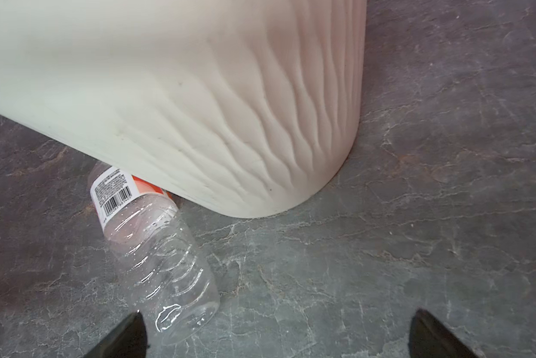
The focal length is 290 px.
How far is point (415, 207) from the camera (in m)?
0.248
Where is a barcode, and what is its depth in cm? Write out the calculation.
Location: (122, 195)
Endpoints: (104, 211), (129, 190)
Span in the image = √((129 − 104)² + (211 − 190)²) = 33 px
Actual span ≈ 2.8 cm
Depth = focal length × actual span / span in the image = 290 × 2.8 / 33 = 24.6 cm
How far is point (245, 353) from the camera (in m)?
0.243
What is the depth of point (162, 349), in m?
0.264
